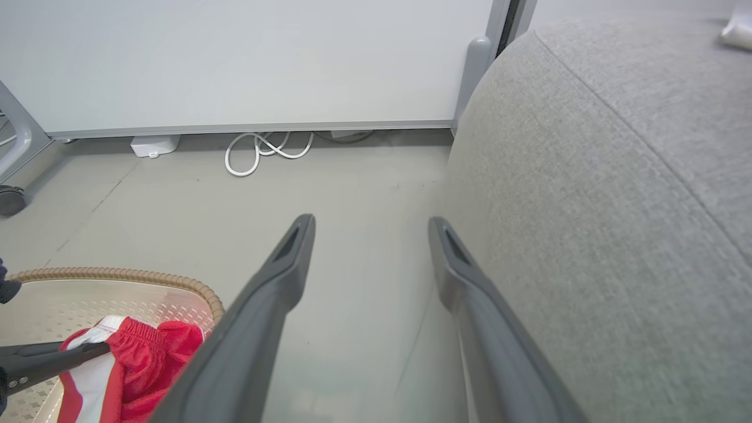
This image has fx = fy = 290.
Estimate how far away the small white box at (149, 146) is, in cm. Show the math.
Actual size ≈ 9.9 cm
Edges: (132, 147), (177, 145)
Size in pixels = sqrt((177 - 132)^2 + (147 - 145)^2) = 45 px
Distance from the camera = focal length * actual size / size in pixels = 290 * 9.9 / 45 = 63.8 cm
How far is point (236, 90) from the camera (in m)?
0.559
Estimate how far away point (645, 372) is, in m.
0.091
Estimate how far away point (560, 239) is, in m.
0.140
